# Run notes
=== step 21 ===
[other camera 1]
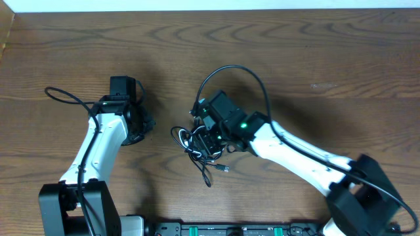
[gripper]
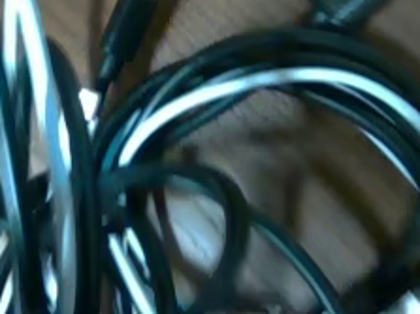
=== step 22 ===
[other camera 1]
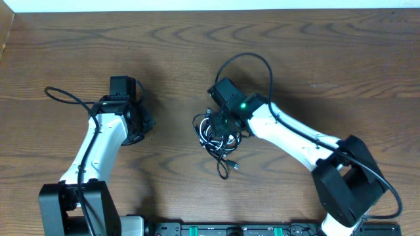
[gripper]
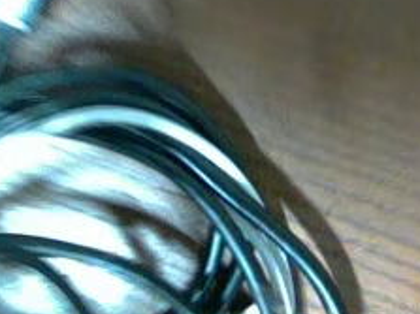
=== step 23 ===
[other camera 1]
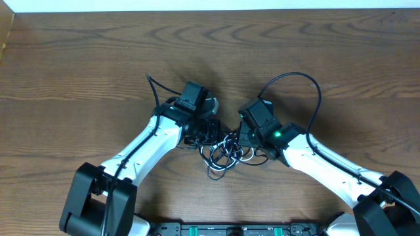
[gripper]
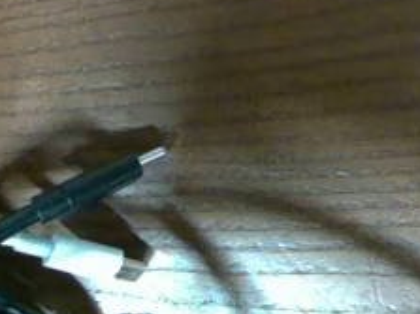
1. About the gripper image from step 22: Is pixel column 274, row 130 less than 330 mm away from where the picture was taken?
yes
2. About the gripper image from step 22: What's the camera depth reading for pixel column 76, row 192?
152 mm
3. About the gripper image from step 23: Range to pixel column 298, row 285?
143 mm
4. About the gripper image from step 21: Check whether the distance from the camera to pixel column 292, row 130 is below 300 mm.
yes
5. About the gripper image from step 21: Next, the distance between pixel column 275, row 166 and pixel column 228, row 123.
17 mm
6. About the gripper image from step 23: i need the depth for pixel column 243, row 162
141 mm
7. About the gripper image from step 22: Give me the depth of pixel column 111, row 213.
153 mm
